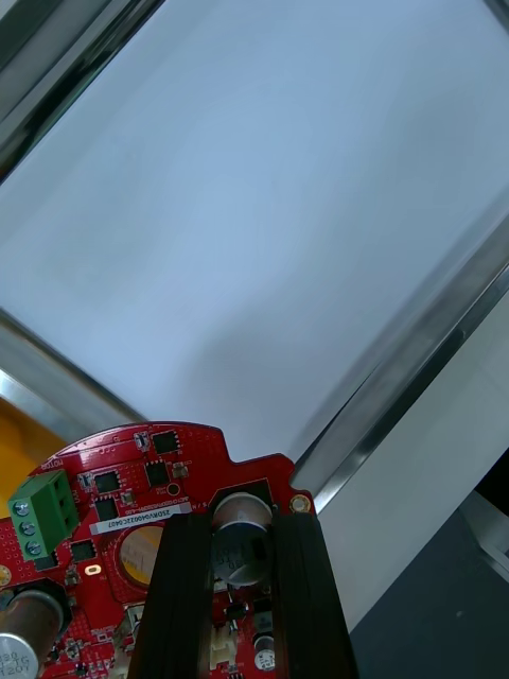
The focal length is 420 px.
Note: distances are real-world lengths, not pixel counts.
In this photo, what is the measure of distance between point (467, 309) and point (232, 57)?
0.587 feet

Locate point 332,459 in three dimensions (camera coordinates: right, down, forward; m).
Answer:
(0.048, 0.071, 0.226)

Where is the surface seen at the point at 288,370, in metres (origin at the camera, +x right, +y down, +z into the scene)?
(0.025, 0.024, 0.238)

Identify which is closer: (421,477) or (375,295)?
(375,295)

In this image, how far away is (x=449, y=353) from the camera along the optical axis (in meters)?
0.221

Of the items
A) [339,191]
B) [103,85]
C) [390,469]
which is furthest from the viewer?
[390,469]

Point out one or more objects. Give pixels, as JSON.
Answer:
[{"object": "round red circuit board", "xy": [118, 477]}]

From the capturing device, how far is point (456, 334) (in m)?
0.221

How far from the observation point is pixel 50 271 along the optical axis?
0.687ft

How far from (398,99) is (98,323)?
0.204 metres

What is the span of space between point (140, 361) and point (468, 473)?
222mm

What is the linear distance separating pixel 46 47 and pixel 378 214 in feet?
0.594

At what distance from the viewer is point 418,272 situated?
0.802ft

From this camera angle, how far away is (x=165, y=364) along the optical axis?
0.225 meters

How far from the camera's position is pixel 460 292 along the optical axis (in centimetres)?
23.0

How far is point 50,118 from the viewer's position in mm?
199

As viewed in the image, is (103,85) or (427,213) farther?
(427,213)

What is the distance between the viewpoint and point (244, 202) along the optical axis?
221 millimetres
